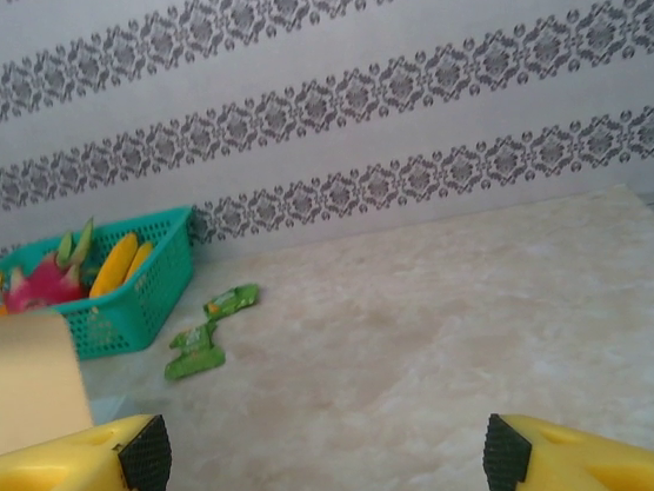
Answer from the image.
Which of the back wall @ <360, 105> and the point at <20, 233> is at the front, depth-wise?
the back wall @ <360, 105>
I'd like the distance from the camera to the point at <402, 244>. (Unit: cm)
66 cm
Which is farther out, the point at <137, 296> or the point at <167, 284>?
the point at <167, 284>
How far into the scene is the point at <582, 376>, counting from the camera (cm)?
38 cm
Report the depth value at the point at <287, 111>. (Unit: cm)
65 cm
